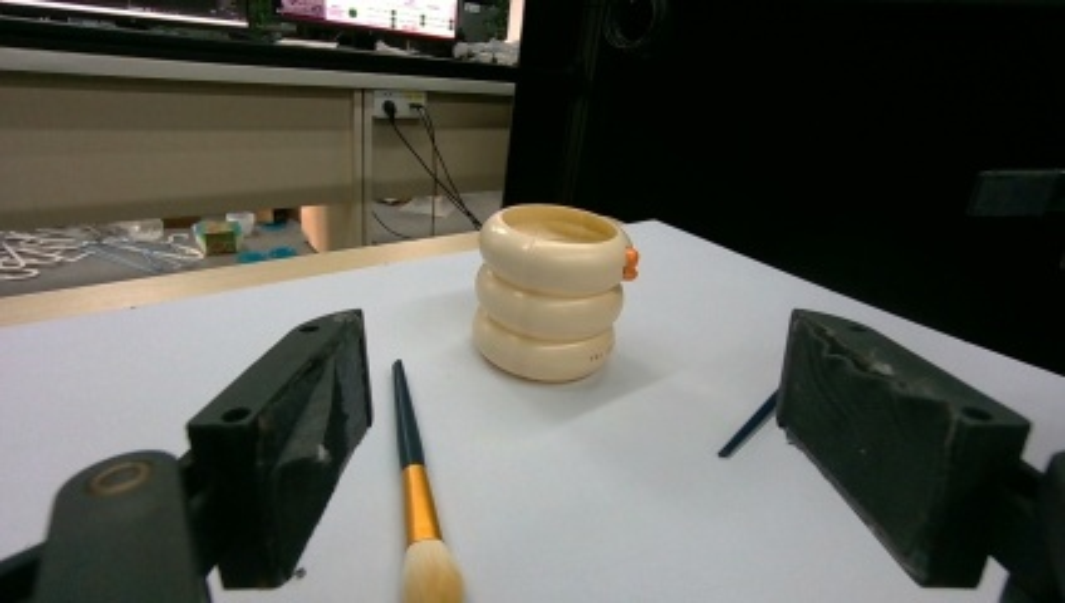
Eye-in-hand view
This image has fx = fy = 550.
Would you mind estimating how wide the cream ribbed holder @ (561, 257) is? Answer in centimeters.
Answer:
9.8 cm.
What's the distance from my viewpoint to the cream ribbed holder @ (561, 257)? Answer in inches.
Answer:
12.8 in.
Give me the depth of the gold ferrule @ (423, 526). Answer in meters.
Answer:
0.242 m.
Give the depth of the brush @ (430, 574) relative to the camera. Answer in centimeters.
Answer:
21.6 cm.
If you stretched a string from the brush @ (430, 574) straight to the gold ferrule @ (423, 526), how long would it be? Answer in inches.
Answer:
1.1 in.
